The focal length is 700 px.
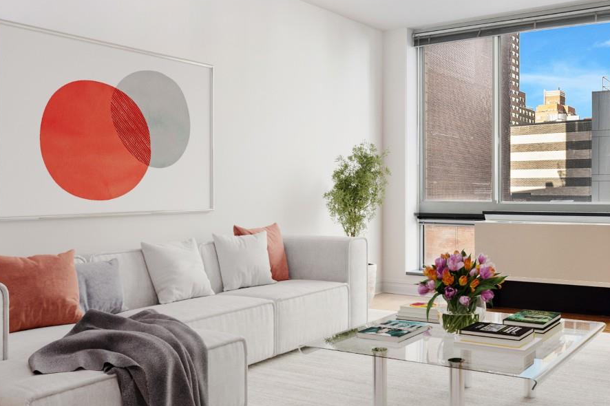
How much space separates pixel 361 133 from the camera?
22.8ft

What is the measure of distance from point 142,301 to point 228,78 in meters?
1.94

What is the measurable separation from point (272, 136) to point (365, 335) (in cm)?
293

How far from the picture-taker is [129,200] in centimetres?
462

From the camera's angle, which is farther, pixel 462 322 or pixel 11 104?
pixel 11 104

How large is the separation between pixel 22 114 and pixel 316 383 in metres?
2.23

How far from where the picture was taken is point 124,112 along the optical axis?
15.1 ft

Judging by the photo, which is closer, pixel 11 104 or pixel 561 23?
pixel 11 104

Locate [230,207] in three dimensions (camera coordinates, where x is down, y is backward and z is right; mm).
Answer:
(38, -5435, -555)

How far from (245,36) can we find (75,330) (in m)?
3.17

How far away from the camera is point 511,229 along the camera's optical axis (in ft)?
20.4

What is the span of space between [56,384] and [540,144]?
5.15 m

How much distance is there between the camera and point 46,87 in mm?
4169

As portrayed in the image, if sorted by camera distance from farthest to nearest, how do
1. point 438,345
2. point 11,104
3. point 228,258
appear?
1. point 228,258
2. point 11,104
3. point 438,345

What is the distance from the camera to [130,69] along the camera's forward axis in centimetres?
464

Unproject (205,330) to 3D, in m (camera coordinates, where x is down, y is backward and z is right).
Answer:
(0.60, -3.29, -0.46)

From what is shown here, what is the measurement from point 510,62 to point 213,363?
480cm

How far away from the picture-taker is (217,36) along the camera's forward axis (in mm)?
5343

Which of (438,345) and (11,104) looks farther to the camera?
(11,104)

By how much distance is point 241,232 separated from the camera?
5194 mm

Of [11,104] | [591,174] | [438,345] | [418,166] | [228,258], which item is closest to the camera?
[438,345]

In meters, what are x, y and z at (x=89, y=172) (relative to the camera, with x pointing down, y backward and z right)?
(-0.18, -4.37, -1.29)

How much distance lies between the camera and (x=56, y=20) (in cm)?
425
